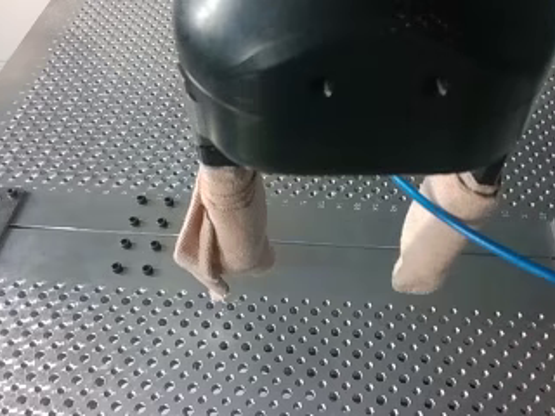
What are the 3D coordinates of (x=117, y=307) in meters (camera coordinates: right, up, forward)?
(-0.150, -0.094, 0.503)

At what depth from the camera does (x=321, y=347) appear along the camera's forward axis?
469mm

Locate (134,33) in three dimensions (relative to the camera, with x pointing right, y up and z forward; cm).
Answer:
(-21.0, 25.7, 80.4)

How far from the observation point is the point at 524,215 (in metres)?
0.56

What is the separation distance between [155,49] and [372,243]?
44.8cm

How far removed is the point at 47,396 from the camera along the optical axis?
1.480 ft

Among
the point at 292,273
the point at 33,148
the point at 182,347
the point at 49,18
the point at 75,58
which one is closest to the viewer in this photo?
the point at 182,347

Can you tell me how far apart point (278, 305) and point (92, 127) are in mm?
346

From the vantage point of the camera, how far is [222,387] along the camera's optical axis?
0.45m

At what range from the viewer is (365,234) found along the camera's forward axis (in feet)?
1.80

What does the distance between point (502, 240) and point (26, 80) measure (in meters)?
0.64

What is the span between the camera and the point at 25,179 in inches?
24.27

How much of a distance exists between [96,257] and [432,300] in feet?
1.10

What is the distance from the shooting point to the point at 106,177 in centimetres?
61.5

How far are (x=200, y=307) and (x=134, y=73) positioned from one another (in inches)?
15.25

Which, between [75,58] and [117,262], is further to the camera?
[75,58]

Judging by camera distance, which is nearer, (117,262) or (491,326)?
(491,326)

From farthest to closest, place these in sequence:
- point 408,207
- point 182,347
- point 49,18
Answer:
point 49,18 > point 408,207 > point 182,347

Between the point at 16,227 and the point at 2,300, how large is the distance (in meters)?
0.09

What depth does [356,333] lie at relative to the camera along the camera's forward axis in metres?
0.48

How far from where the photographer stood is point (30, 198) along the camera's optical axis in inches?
23.51

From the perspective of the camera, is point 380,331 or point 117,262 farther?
point 117,262

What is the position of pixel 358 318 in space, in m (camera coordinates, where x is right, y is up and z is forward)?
(0.075, -0.103, 0.487)
